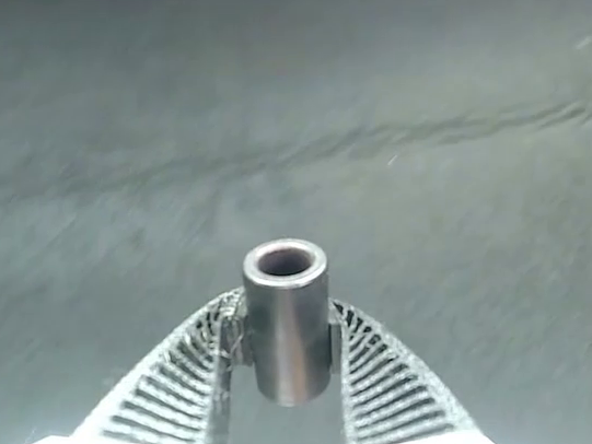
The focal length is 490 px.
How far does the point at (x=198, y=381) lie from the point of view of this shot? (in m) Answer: About 0.098 m
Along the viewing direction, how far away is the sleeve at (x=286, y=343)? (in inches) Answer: About 4.5 in
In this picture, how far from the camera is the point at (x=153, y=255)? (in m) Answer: About 0.227 m
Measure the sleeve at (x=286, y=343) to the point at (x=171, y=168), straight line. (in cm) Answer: About 15.7 cm
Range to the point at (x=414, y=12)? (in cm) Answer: About 33.8 cm
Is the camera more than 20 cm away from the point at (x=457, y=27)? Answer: Yep
